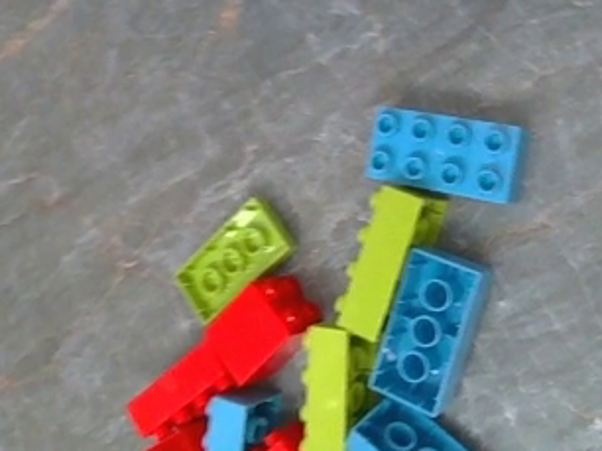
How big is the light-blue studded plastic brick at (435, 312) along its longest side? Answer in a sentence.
The span of the light-blue studded plastic brick at (435, 312) along its longest direction is 6.5 centimetres.
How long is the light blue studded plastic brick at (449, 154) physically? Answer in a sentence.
The longest visible dimension of the light blue studded plastic brick at (449, 154) is 6.5 centimetres.
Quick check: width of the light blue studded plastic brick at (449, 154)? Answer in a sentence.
A gripper closing on the light blue studded plastic brick at (449, 154) needs an opening of about 3.1 centimetres.
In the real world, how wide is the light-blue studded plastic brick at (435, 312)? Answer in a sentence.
Measured across, the light-blue studded plastic brick at (435, 312) comes to 3.5 centimetres.
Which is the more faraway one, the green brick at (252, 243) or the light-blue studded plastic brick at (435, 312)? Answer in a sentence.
Ranking the green brick at (252, 243) and the light-blue studded plastic brick at (435, 312) by depth, the farther comes out as the green brick.
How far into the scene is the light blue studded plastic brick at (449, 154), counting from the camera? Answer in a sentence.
The light blue studded plastic brick at (449, 154) lies at roughly 32.0 centimetres from the camera.
